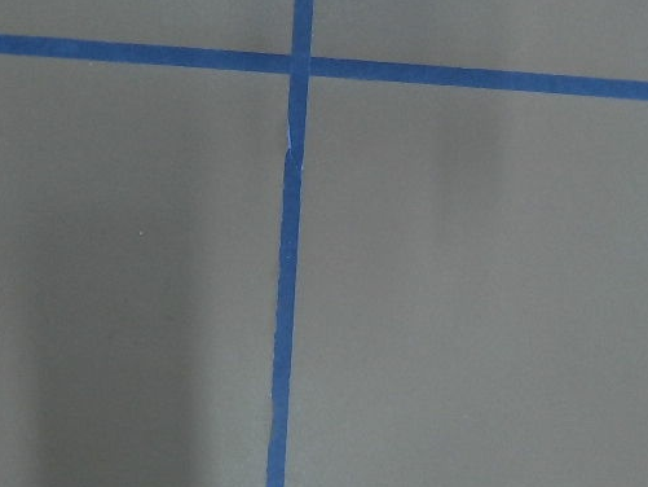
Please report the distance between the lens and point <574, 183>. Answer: It's about 32.7 cm away.
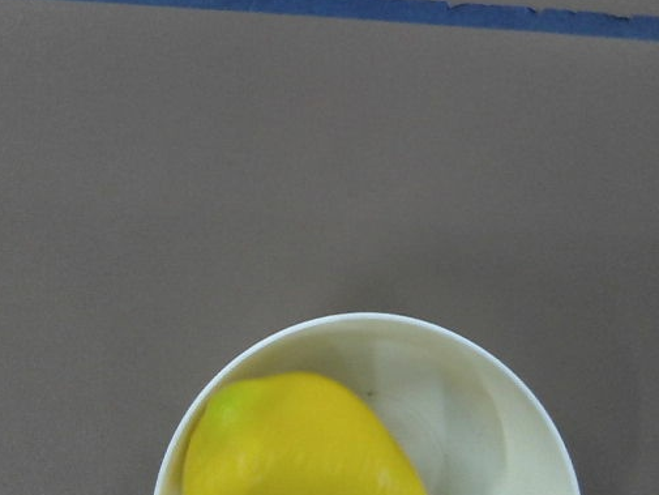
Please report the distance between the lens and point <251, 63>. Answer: It's about 23.1 cm away.
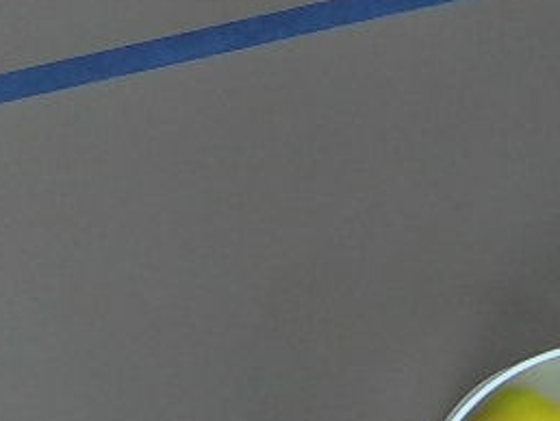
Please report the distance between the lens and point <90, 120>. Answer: It's about 33.8 cm away.
